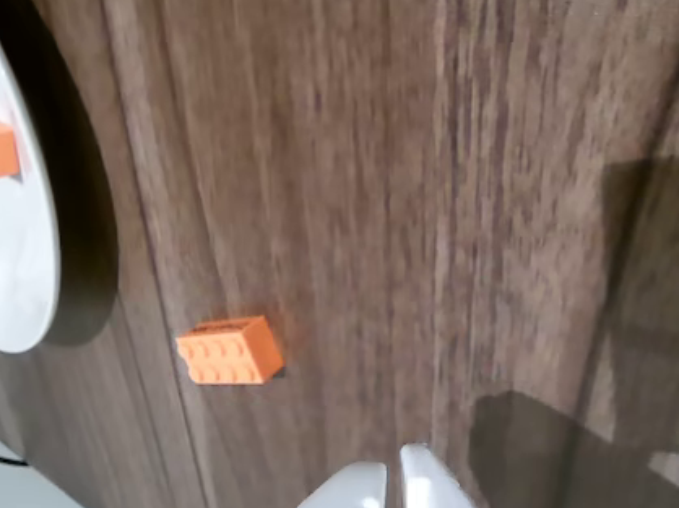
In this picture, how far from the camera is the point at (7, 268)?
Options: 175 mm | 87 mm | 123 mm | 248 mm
248 mm
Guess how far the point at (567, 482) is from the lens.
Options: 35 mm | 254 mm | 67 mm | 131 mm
131 mm
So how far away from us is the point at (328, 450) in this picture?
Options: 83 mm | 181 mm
181 mm
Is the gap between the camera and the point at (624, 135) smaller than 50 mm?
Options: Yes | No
No
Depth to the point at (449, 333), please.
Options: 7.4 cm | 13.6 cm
13.6 cm
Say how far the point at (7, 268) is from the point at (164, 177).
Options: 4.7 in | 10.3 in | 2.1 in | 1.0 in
4.7 in
